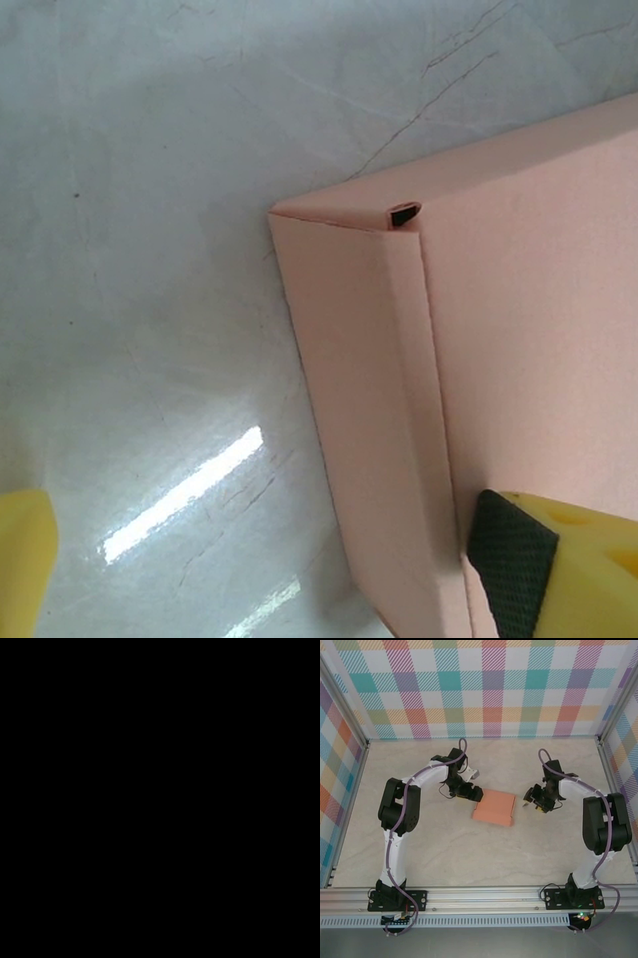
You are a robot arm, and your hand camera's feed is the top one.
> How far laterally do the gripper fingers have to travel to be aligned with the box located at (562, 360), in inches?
2.1 inches to the right.
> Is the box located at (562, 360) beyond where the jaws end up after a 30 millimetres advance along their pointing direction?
No.
